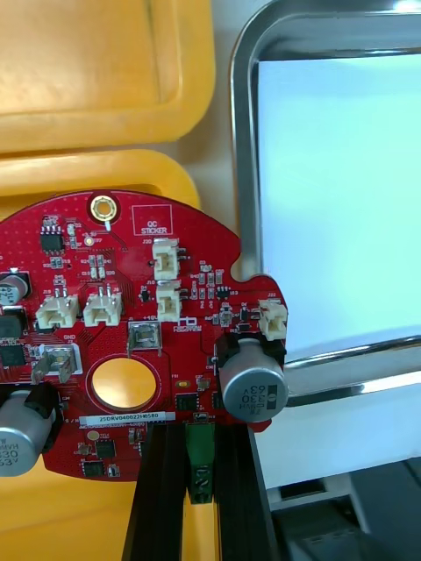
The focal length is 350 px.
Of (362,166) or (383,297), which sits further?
(383,297)

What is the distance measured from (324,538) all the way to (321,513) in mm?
40

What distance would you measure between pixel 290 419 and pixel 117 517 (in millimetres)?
169

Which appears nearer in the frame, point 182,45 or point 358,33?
point 182,45

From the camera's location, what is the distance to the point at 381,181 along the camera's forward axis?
0.243 metres

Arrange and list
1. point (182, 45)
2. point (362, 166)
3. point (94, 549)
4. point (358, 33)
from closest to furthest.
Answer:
point (182, 45) → point (358, 33) → point (362, 166) → point (94, 549)

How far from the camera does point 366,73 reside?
21.9 cm

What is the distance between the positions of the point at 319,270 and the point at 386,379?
0.100 meters

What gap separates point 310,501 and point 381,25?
66.2cm

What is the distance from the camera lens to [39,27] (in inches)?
7.21

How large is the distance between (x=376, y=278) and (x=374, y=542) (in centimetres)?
49.5

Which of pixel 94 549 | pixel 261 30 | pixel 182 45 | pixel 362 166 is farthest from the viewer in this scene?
pixel 94 549

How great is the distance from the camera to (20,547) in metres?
0.273

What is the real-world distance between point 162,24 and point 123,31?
0.029m

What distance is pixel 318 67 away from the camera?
21.2 cm

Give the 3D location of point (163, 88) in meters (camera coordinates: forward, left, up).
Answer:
(0.185, 0.021, 0.099)

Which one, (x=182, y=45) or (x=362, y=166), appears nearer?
(x=182, y=45)

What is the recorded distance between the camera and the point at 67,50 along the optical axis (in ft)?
0.618

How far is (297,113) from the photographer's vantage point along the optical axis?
0.219 metres

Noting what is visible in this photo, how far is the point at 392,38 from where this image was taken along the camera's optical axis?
0.675ft

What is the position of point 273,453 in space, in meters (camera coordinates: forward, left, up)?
(0.310, -0.064, -0.164)

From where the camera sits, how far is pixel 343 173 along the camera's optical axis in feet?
0.774

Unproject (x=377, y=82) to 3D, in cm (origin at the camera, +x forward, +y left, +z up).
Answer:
(22.2, -11.4, 12.3)
